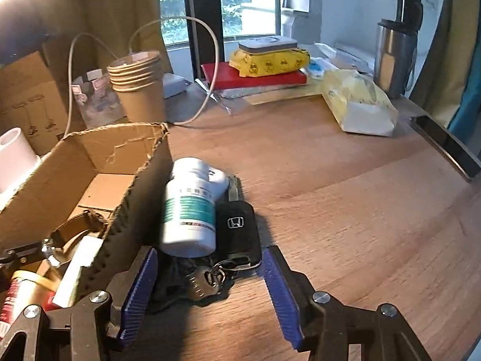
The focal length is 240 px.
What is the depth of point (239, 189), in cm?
24.7
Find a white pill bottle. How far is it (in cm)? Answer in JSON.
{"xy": [191, 213], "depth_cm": 17.2}
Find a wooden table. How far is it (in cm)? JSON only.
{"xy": [350, 205], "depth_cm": 21.6}
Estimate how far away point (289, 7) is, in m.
1.72
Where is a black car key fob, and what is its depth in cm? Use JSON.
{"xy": [238, 232], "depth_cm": 19.0}
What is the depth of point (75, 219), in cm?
20.8
